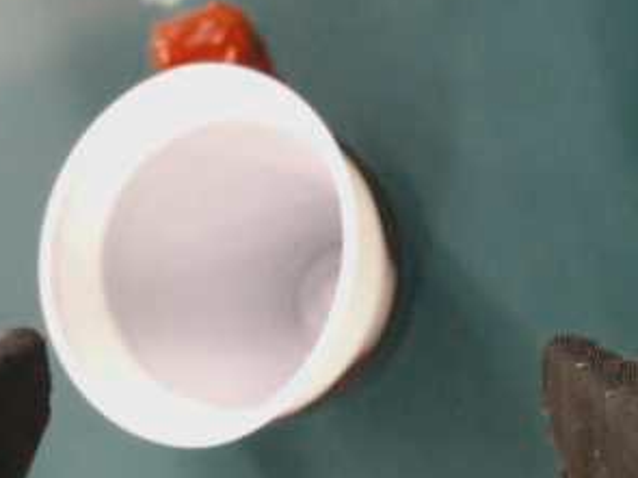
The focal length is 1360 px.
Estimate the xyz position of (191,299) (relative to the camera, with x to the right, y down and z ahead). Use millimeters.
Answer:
(-31, 15, 332)

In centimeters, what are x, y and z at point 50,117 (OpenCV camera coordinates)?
(-7.6, -3.4, 39.0)

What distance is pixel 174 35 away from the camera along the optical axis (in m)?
0.321

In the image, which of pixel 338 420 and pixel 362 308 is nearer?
pixel 362 308

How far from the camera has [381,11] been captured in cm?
37.9

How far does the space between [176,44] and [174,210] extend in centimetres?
3.9

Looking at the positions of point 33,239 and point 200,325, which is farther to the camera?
point 33,239

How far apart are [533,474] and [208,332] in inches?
3.82

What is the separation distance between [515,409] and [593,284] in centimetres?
3.9

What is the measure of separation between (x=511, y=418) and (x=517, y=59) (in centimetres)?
9.7

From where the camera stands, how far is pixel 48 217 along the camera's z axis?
300mm

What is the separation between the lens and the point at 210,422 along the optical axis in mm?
281

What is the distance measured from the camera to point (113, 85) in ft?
1.274

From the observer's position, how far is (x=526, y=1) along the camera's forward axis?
1.226ft

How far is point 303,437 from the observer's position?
368 mm

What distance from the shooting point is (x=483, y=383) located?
36.3 cm

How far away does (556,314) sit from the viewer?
14.26 inches

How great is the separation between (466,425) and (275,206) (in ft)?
0.260

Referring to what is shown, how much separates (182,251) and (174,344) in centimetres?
2.6

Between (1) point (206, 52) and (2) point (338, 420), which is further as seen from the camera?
(2) point (338, 420)

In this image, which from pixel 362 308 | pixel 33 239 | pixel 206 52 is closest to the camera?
pixel 362 308

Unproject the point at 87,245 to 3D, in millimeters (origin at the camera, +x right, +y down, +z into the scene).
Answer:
(-52, 2, 308)

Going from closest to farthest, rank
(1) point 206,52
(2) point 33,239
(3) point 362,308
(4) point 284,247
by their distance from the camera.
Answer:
(3) point 362,308 < (1) point 206,52 < (4) point 284,247 < (2) point 33,239
